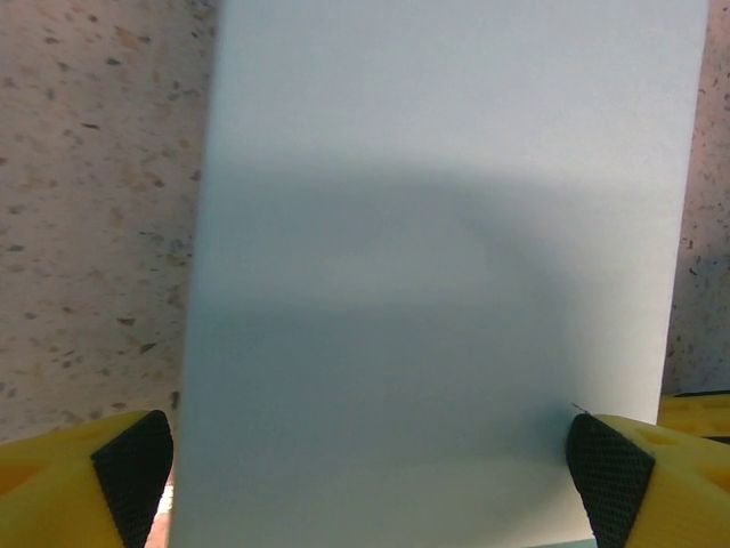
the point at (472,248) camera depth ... 8 cm
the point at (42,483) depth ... 6 cm
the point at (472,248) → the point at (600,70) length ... 5 cm
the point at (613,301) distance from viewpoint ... 9 cm
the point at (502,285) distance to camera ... 9 cm
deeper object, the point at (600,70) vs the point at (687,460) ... the point at (600,70)
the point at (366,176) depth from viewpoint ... 8 cm
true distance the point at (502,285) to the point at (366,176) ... 3 cm
